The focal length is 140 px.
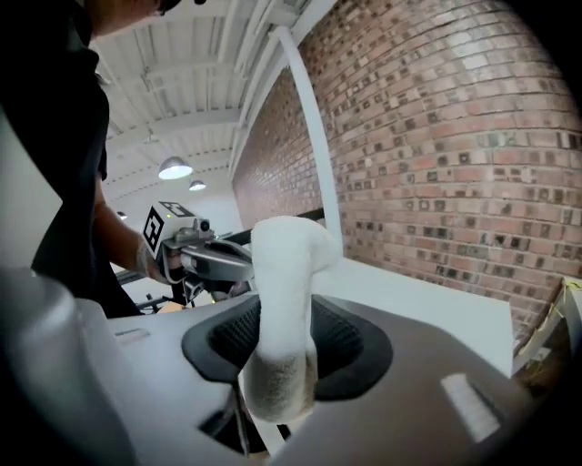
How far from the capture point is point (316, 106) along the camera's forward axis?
2.097ft

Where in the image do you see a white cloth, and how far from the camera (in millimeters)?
(283, 310), 98 millimeters

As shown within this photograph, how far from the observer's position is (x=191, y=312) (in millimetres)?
61

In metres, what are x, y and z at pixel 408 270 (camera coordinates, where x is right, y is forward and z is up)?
(0.636, 0.587, -0.220)

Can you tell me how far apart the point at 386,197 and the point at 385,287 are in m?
0.460

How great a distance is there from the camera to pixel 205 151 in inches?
119.37

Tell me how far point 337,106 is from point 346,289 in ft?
3.273

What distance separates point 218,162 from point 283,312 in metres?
4.288

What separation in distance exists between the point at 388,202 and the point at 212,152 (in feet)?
13.880

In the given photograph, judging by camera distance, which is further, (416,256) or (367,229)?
(367,229)

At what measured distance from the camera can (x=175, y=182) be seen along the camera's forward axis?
3.206 meters

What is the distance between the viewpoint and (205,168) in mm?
3433

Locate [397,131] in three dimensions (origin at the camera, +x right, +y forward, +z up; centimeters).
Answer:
(49.2, 45.1, 45.3)

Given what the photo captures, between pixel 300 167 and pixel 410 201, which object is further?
pixel 300 167

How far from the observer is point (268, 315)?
9.8cm

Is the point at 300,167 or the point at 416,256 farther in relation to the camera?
the point at 300,167

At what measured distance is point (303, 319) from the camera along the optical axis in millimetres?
100

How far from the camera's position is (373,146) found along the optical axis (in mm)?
584
